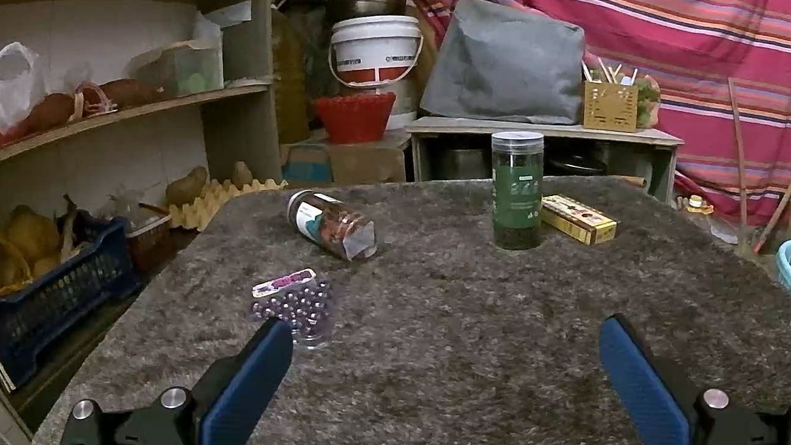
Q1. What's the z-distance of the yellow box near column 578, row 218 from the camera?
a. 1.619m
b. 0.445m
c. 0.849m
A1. b

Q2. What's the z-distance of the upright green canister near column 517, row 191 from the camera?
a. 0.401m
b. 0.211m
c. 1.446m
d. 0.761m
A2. a

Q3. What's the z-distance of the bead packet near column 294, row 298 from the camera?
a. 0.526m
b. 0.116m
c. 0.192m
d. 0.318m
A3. d

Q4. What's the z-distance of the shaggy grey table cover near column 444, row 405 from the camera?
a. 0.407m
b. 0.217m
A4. b

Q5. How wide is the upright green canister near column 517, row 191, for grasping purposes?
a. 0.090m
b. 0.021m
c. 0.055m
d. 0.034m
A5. c

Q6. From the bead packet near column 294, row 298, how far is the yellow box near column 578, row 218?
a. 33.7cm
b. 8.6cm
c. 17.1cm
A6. a

